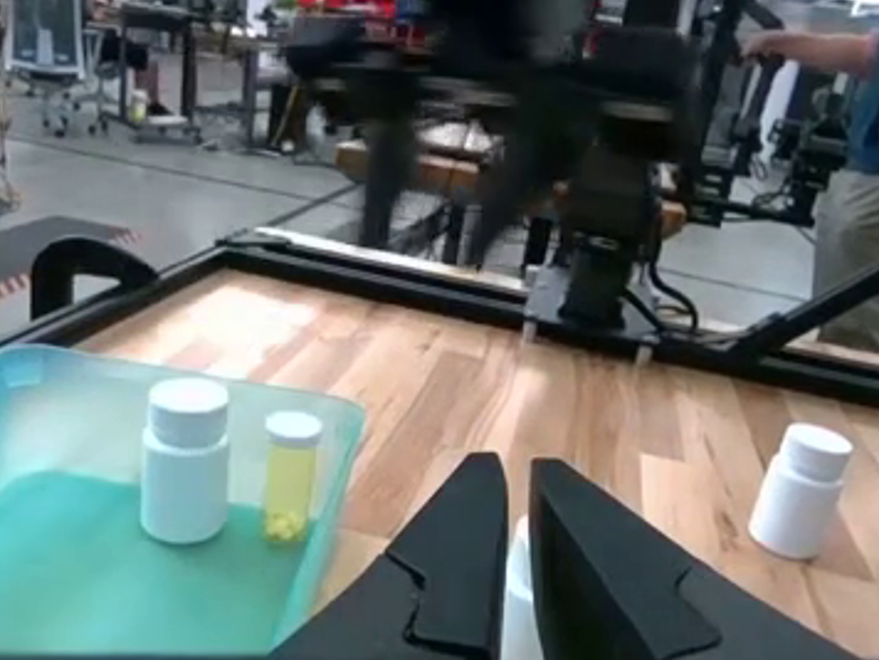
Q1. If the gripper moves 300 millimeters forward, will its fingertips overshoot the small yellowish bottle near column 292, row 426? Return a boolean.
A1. true

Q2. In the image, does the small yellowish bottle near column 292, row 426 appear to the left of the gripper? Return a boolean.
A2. true

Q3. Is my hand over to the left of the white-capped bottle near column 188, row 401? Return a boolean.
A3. false

